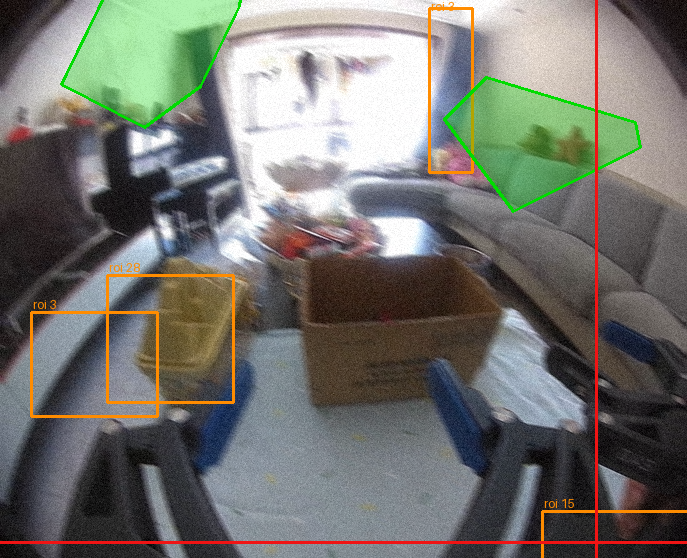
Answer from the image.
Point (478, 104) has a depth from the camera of 7ft.
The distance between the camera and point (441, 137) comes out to 8ft.
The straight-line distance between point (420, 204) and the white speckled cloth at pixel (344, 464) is 6ft.
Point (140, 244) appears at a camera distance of 4ft.
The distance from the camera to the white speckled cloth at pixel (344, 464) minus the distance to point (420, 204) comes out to -5ft.
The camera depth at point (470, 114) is 7ft.
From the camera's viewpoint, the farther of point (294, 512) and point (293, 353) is point (293, 353).
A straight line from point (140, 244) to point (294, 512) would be 5ft long.
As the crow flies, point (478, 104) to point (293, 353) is 10ft.
